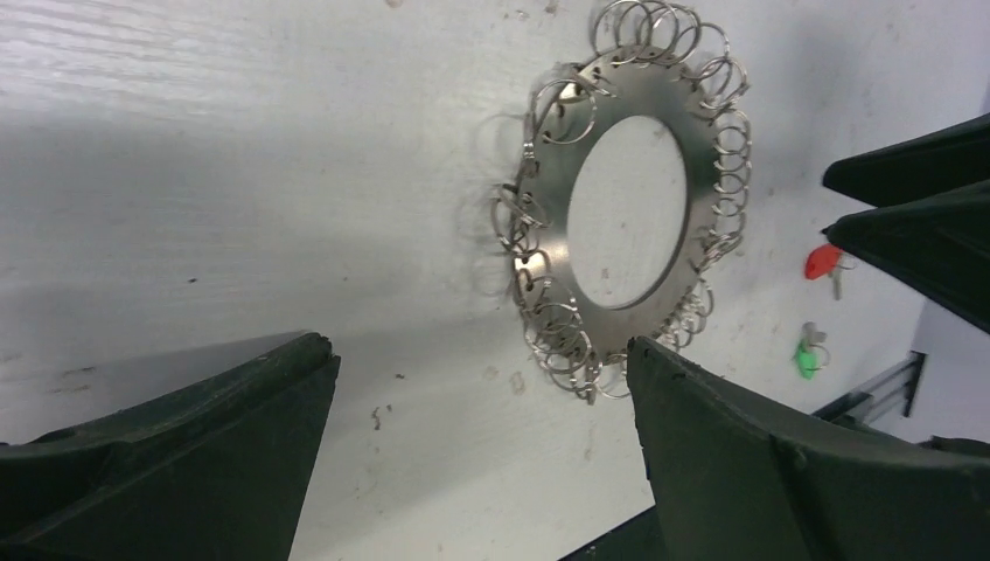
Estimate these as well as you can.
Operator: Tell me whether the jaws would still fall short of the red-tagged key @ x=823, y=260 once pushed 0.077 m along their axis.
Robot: yes
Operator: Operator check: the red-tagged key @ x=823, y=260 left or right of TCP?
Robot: right
